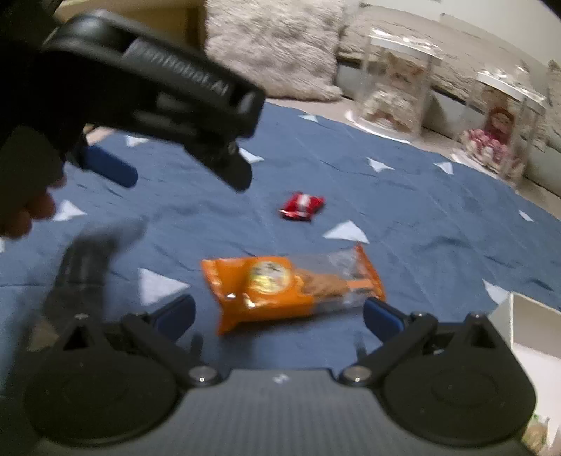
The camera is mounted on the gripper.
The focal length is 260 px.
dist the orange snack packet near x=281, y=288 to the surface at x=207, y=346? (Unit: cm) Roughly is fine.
7 cm.
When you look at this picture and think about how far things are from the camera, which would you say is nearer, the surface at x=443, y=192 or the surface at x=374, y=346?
The surface at x=374, y=346.
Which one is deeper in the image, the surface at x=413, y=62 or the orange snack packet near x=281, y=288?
The surface at x=413, y=62.
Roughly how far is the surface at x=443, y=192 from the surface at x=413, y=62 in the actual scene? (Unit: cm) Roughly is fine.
32 cm.
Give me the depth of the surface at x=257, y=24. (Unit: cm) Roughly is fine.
44 cm.
